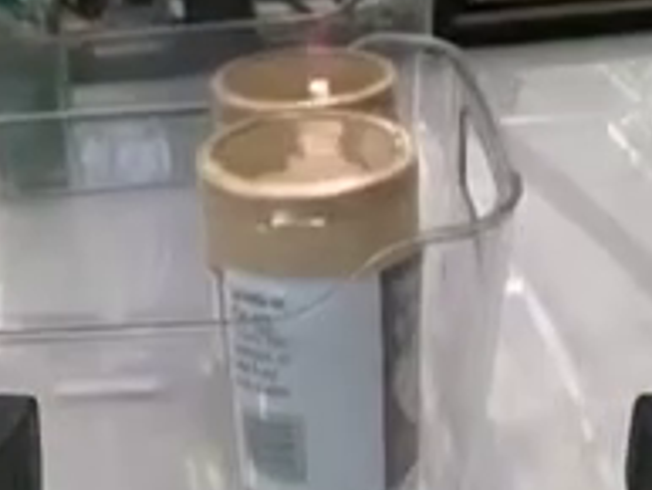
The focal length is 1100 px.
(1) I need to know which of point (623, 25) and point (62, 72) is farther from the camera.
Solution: point (623, 25)
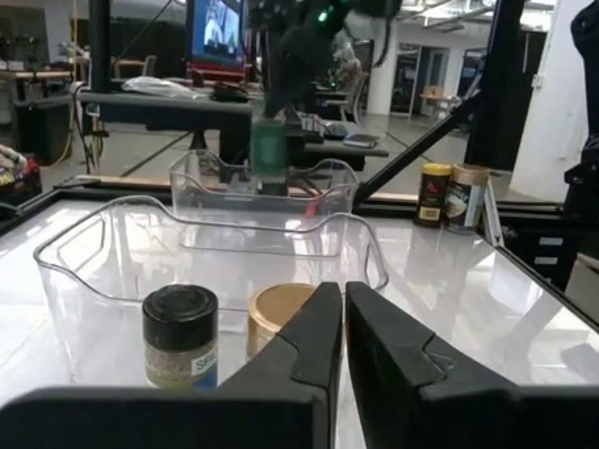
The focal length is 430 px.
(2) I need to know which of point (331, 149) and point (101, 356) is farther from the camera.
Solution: point (331, 149)
